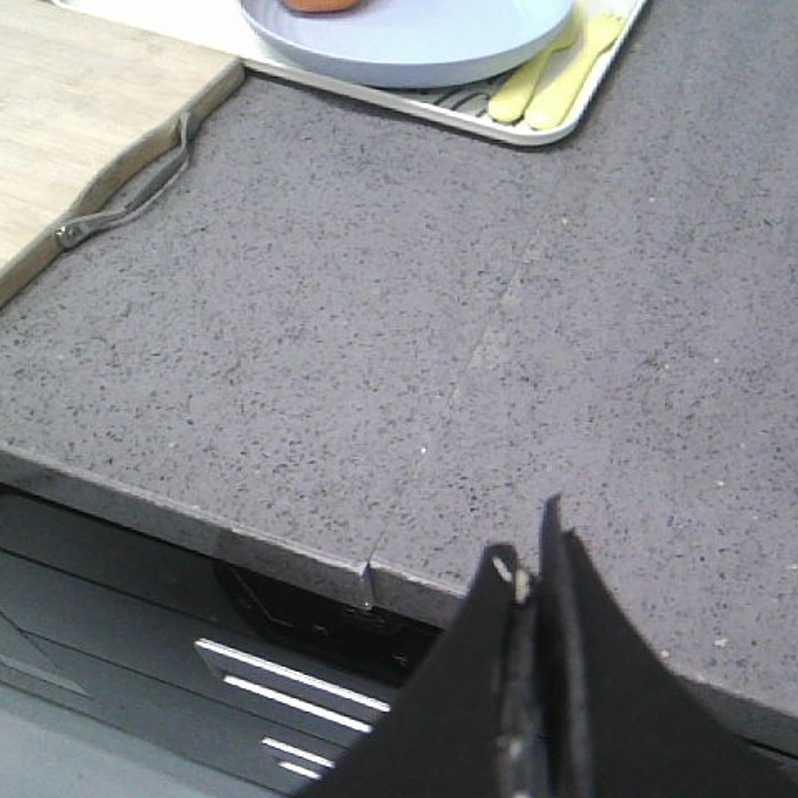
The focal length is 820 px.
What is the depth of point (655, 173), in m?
0.494
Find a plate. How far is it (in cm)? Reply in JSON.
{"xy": [383, 42], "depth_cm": 55.5}
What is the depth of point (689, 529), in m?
0.346
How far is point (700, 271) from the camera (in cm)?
44.4
